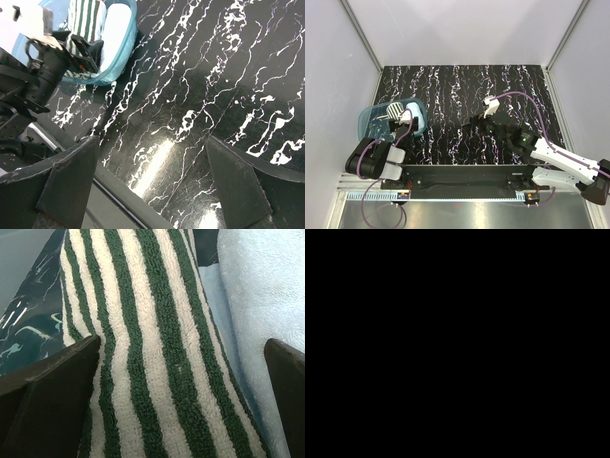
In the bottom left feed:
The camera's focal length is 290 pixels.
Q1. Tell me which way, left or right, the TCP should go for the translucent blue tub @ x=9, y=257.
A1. From what I can see, left.

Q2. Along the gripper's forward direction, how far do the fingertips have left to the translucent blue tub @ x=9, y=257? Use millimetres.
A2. 117 millimetres.

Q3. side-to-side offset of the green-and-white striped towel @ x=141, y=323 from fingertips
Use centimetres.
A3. 1.9 centimetres left to line up with the green-and-white striped towel @ x=141, y=323.

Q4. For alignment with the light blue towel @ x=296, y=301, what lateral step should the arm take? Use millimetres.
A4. Approximately 59 millimetres right.

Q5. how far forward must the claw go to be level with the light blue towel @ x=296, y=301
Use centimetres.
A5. 2.0 centimetres more.

